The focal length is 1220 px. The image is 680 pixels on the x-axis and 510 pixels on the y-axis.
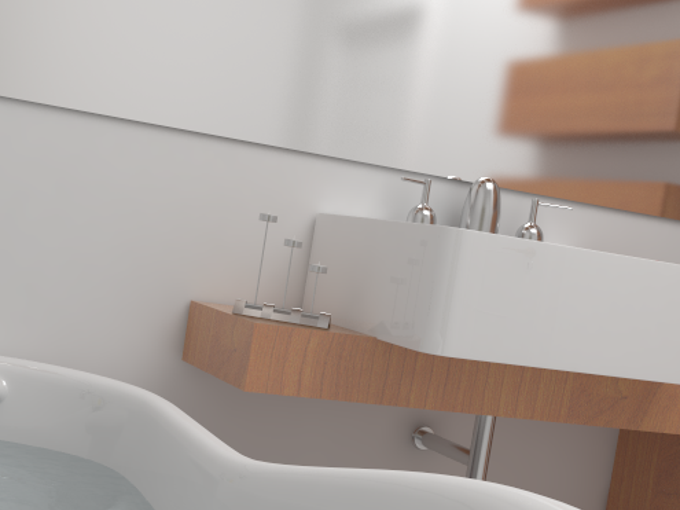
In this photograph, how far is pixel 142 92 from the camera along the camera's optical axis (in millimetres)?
2360

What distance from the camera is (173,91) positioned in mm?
2388

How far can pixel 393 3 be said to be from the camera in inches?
101

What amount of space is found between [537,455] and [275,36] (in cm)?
114

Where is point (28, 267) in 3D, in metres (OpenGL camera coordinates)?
(-0.60, -0.02, -2.30)

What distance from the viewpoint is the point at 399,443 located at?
8.78 feet

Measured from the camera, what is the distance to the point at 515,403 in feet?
7.76

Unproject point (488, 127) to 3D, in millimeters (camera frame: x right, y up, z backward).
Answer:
(322, 278, -2699)

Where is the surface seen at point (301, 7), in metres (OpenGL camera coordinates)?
(-0.08, 0.50, -2.49)

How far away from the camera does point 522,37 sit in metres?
2.72

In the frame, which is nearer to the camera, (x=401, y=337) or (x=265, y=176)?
(x=401, y=337)

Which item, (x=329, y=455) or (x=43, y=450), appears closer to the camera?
(x=43, y=450)

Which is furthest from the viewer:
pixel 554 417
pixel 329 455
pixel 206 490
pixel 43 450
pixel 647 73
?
pixel 647 73

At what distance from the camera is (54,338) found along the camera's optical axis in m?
2.33

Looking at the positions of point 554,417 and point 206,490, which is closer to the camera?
point 206,490

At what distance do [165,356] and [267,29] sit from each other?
2.26ft

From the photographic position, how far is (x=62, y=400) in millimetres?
2133

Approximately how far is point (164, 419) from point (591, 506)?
1394 mm

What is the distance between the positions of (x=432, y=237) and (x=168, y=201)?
590mm

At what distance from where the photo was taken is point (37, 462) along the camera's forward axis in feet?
6.52

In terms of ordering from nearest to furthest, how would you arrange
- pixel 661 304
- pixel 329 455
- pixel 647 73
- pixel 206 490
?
pixel 206 490 < pixel 661 304 < pixel 329 455 < pixel 647 73

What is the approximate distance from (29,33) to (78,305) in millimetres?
525

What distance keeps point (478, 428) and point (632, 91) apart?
35.6 inches
